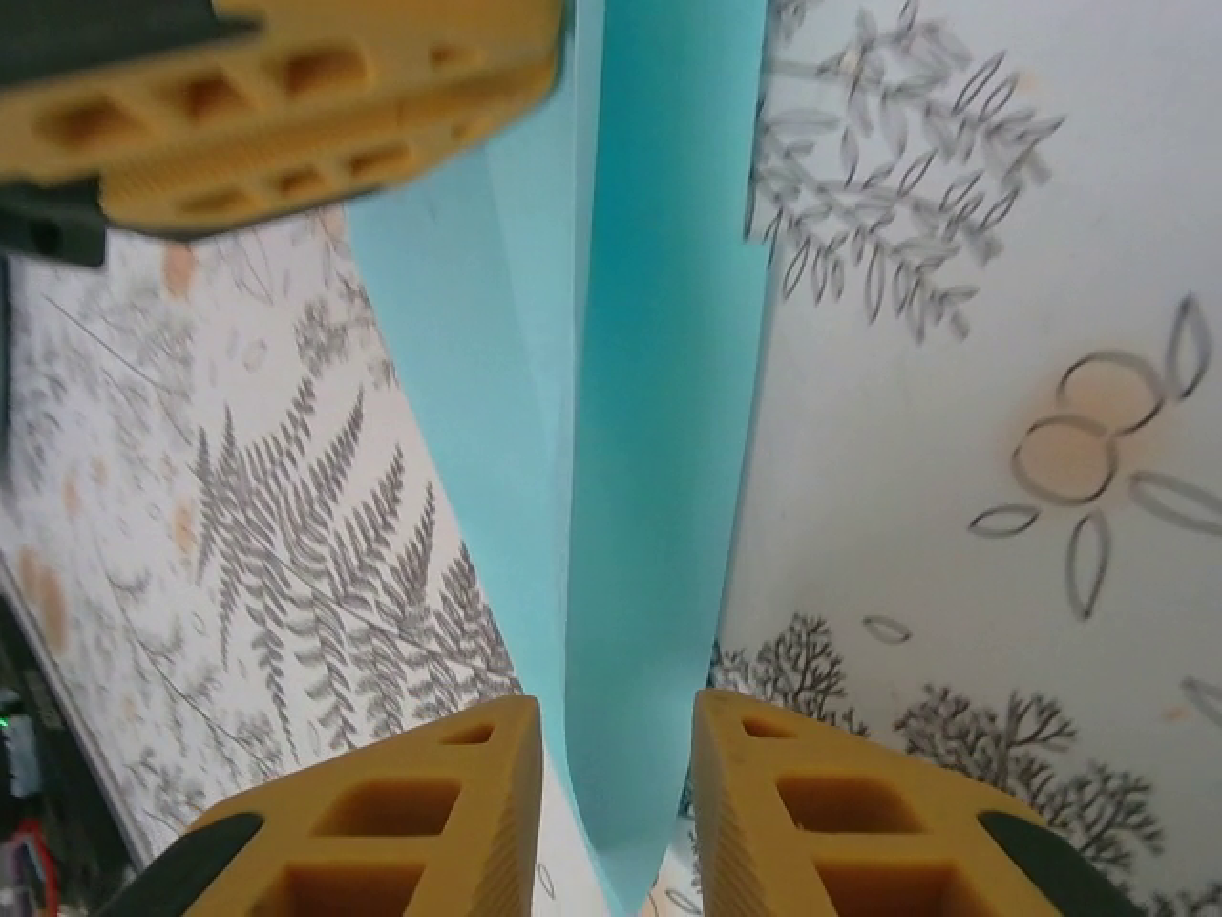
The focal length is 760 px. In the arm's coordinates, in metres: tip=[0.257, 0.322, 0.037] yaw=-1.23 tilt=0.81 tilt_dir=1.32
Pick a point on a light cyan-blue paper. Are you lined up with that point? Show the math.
Light cyan-blue paper: pixel (583, 457)
Spot straight below the gripper: (704, 690)
Offset right in the image ≈ -0.014 m
Offset up in the image ≈ 0.033 m
Image right, in the arm's axes = (cos(yaw), sin(yaw)) = (cos(-1.23), sin(-1.23)) = (0.334, -0.942)
Image up, in the arm's axes = (-sin(yaw), cos(yaw)) = (0.942, 0.334)
Move = offset right × image right + offset up × image up = -0.014 × (0.334, -0.942) + 0.033 × (0.942, 0.334) = (0.026, 0.024) m
New position = tip + move = (0.257, 0.322) + (0.026, 0.024) = (0.283, 0.346) m
Distance to move = √(0.026² + 0.024²) = 0.035 m
Lined up (within 0.02 m)? 0.035 ≥ 0.02, so no
